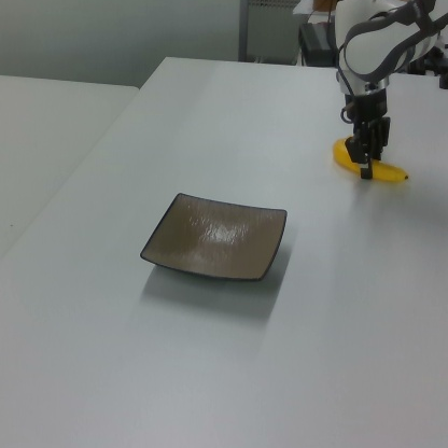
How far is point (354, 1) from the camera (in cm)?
116.3
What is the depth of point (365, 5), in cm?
116.1
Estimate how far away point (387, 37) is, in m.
1.054
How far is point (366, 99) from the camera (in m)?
1.240
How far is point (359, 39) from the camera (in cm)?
108.7
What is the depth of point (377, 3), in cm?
115.2
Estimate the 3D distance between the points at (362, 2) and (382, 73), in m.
0.157
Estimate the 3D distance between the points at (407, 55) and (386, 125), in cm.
24.8
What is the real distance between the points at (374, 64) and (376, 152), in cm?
29.4
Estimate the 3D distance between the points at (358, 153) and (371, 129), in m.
0.053
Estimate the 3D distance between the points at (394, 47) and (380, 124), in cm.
26.2
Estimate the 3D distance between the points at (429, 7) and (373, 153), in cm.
39.5
